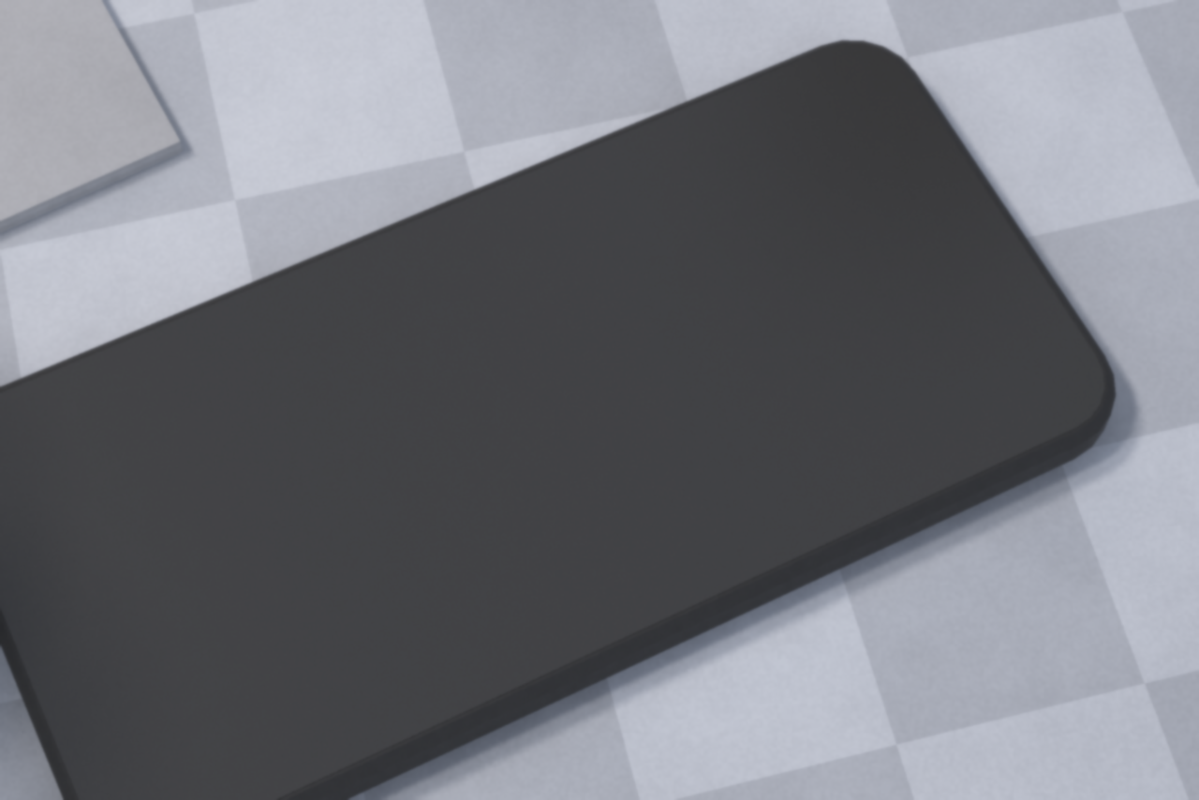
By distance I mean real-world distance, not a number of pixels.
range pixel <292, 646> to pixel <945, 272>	10.9 cm
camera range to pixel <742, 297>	34.6 cm
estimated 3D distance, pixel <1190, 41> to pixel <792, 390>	9.4 cm
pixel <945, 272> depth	34.8 cm
